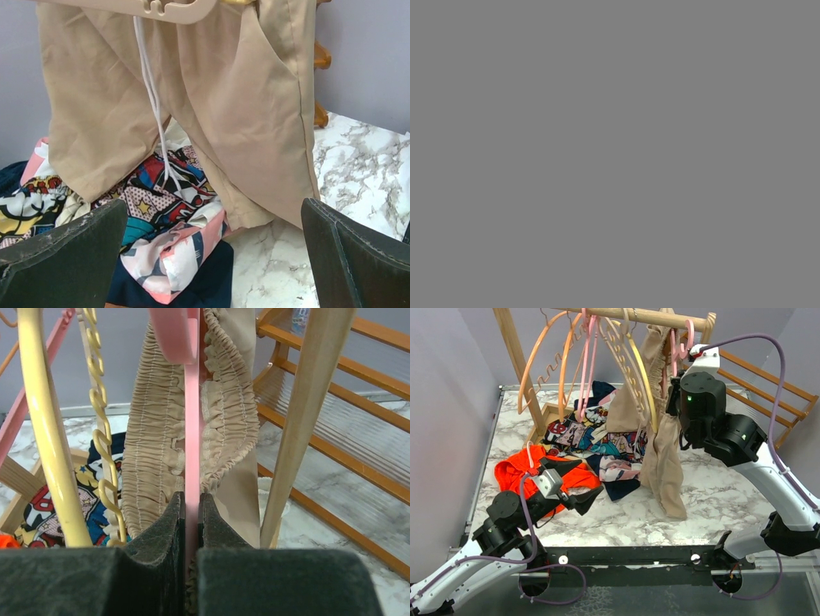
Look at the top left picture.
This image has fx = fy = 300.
Check whether the hanging shorts at pixel (x=231, y=102) sits less than 0.1 m away from the jaw tips.
Answer:
No
